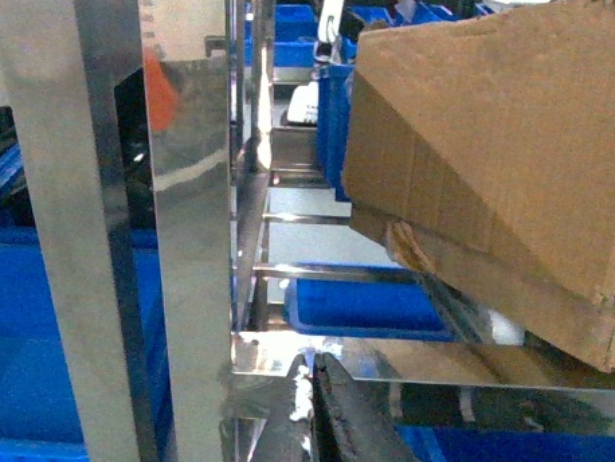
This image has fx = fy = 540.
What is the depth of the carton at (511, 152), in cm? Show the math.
Actual size ≈ 19.4 cm
Opposite edges: (511, 10), (511, 320)
Apparent size = 320 - 10 = 310 px
Distance = focal length · actual size / apparent size = 540 · 19.4 / 310 = 33.8 cm
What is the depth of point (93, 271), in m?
0.302
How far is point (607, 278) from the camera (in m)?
0.280
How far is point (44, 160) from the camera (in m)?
0.267
